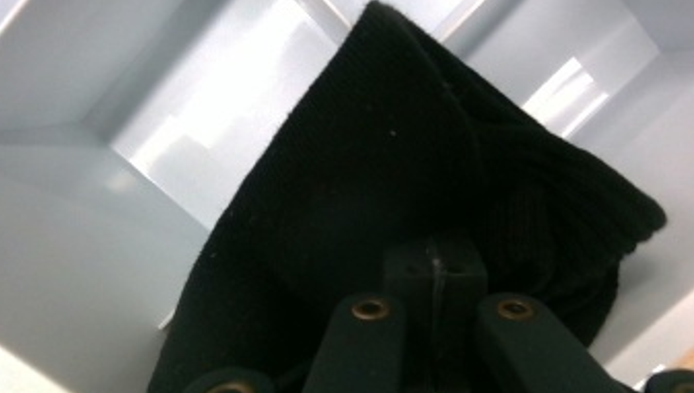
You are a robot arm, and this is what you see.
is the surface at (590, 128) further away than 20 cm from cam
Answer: No
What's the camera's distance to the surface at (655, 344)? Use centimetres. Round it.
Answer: 7 cm
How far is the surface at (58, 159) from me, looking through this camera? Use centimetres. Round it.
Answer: 12 cm
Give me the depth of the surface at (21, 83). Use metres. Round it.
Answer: 0.10 m
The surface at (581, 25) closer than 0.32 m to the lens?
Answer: Yes
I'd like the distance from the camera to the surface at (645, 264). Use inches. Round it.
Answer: 3 in
